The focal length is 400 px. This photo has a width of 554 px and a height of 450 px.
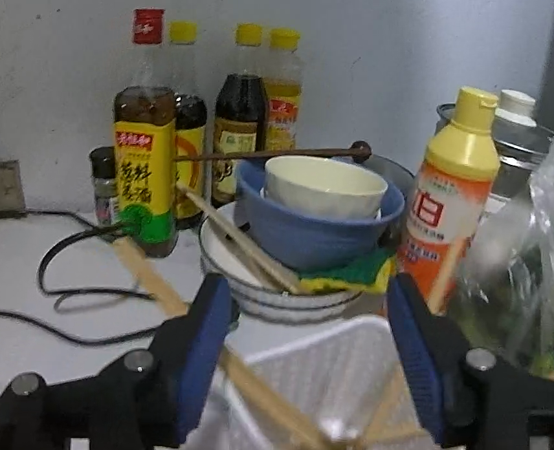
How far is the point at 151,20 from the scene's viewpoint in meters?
0.32

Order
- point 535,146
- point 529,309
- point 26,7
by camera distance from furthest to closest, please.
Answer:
point 26,7
point 535,146
point 529,309

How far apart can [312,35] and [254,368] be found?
44.8 centimetres

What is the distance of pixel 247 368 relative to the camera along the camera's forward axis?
179 millimetres

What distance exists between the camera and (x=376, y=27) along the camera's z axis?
51.0 cm

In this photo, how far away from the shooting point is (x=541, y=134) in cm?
33.4

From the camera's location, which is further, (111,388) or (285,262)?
(285,262)

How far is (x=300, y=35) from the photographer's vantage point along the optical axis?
1.582ft

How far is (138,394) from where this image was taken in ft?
0.25

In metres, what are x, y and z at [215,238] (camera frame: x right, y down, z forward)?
(-0.062, 0.015, 0.398)

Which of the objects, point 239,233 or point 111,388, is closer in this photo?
point 111,388

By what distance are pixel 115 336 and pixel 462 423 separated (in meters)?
0.32

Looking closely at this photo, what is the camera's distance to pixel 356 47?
517 mm

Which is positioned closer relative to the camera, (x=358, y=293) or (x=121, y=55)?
(x=358, y=293)

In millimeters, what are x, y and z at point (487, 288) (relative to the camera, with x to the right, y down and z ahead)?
(175, 58, 298)

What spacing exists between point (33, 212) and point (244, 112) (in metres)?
0.32

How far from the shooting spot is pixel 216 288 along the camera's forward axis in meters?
0.12

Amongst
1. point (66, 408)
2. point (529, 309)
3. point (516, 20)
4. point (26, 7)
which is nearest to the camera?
point (66, 408)

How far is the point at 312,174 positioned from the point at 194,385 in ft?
1.08

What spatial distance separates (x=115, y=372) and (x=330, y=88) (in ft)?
1.73

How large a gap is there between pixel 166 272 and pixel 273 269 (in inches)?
5.47

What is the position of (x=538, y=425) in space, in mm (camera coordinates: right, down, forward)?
(53, 44, 62)

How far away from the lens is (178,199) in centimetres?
45.5
